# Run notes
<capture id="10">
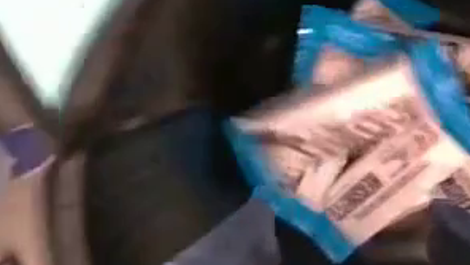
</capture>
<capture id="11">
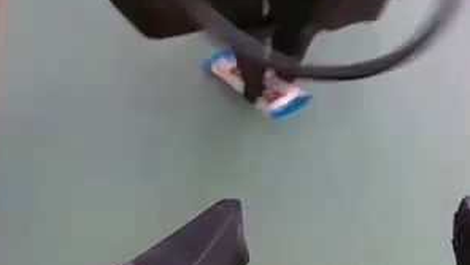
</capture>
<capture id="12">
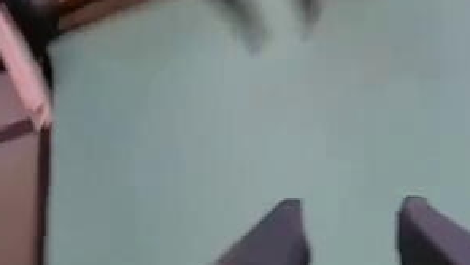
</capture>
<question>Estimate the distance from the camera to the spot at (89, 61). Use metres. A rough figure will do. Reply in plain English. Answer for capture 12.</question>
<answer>The scene depth at the spot at (89, 61) is 0.65 meters.</answer>
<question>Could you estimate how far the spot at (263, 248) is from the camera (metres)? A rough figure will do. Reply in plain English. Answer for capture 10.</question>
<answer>The camera sees the spot at (263, 248) at a depth of 0.09 meters.</answer>
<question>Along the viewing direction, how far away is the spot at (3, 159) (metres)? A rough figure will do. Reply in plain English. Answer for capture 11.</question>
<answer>The spot at (3, 159) appears at a camera distance of 0.35 meters.</answer>
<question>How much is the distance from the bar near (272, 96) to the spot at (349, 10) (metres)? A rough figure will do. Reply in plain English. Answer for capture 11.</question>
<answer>The Euclidean distance from the bar near (272, 96) to the spot at (349, 10) measures 0.11 meters.</answer>
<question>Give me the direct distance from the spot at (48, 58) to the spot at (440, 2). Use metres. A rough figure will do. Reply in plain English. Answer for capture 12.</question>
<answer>The distance of the spot at (48, 58) from the spot at (440, 2) is about 0.47 meters.</answer>
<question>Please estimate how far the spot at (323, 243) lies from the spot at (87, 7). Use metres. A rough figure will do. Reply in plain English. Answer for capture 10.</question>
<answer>A string stretched from the spot at (323, 243) to the spot at (87, 7) would measure 0.16 meters.</answer>
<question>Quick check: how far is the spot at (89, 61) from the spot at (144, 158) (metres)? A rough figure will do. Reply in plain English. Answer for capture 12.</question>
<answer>The vector from the spot at (89, 61) to the spot at (144, 158) has a length of 0.17 meters.</answer>
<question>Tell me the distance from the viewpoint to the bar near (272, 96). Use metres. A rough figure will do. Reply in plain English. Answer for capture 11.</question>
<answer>The estimated depth of the bar near (272, 96) from the camera is 0.36 meters.</answer>
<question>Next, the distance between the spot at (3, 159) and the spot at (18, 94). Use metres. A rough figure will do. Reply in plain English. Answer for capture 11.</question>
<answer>The spot at (3, 159) and the spot at (18, 94) sit about 0.05 meters from each other.</answer>
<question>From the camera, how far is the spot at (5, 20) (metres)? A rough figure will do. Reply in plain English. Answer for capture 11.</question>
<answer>The range from the camera to the spot at (5, 20) is 0.39 meters.</answer>
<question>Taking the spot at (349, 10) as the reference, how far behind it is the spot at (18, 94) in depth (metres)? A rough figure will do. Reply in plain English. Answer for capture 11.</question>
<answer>Measured from the camera, the spot at (18, 94) sits behind the spot at (349, 10) by 0.11 meters.</answer>
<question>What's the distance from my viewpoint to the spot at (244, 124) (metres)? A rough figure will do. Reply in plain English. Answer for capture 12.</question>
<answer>Measured from the camera, the spot at (244, 124) is 0.52 meters away.</answer>
